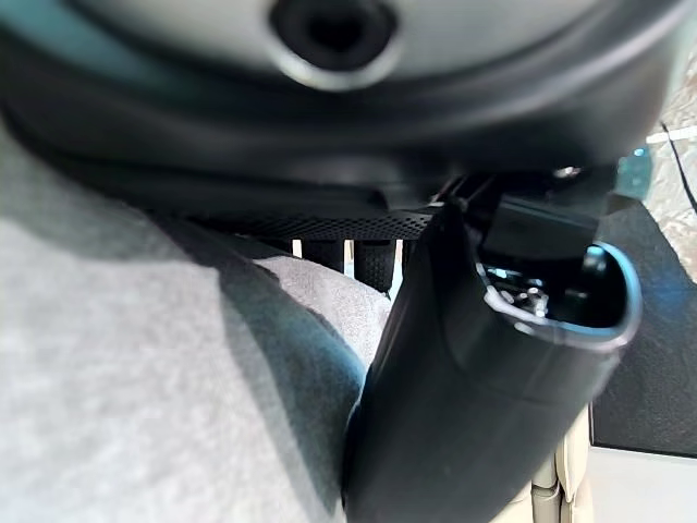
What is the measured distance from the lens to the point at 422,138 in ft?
0.16

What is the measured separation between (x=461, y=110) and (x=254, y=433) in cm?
6.4

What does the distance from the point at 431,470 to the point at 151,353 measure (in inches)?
2.30

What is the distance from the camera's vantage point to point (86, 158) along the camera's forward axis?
5.0 centimetres

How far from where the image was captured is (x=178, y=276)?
0.06 metres

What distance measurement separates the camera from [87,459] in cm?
3.8

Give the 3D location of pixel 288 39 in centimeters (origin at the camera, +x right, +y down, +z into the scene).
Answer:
(-1.0, -3.0, 4.2)

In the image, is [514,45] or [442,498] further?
[442,498]

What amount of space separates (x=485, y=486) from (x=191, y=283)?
72 mm

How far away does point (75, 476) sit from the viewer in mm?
36

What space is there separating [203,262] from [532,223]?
0.06 metres

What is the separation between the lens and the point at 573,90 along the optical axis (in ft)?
0.15

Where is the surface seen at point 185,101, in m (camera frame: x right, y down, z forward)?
(-0.024, -0.023, 0.045)

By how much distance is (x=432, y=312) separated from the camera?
0.06 meters

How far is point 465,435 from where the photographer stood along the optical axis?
0.208 ft

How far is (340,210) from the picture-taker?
67mm

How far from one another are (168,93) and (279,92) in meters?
0.01

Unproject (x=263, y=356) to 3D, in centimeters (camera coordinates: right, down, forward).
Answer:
(-2.1, 1.7, 6.9)

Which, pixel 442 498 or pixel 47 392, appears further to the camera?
pixel 442 498

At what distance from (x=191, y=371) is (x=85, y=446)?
1.7 centimetres

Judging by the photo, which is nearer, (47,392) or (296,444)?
(47,392)
